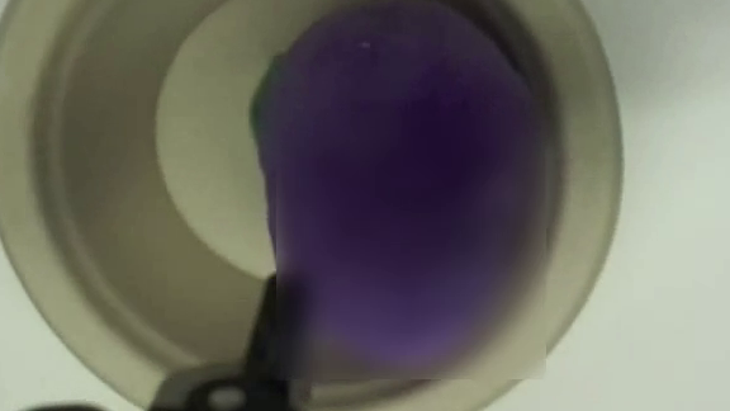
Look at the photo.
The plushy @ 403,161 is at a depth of 17.5 cm.
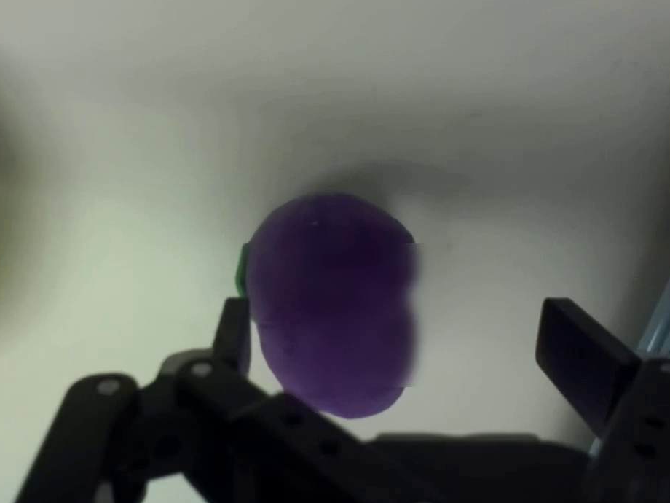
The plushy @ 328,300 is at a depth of 17.7 cm.
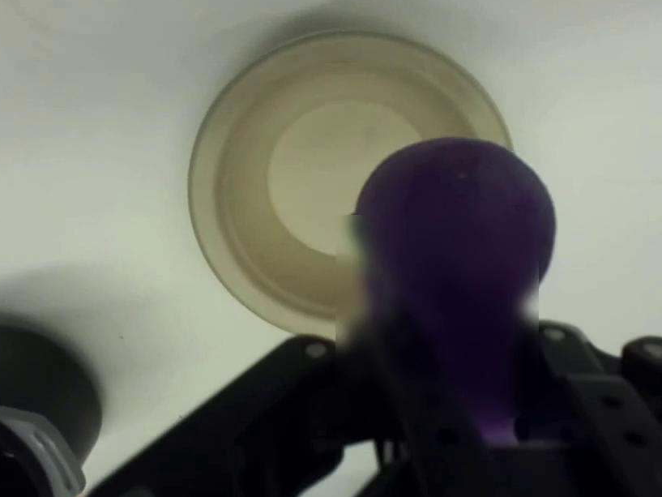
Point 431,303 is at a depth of 15.0 cm.
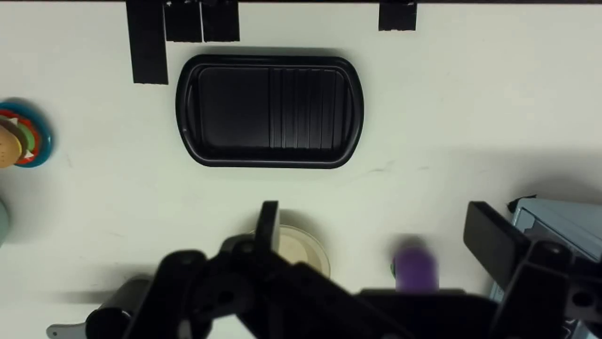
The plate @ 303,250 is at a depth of 56.8 cm.
